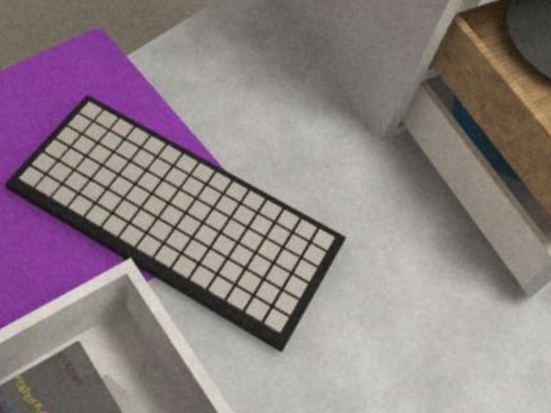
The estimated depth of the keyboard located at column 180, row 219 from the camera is 70.0 cm.
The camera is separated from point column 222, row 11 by 86.5 cm.
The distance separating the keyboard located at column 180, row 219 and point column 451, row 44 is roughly 29.7 cm.
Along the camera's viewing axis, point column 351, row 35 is 78.2 cm out.
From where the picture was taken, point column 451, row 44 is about 68.7 cm away.
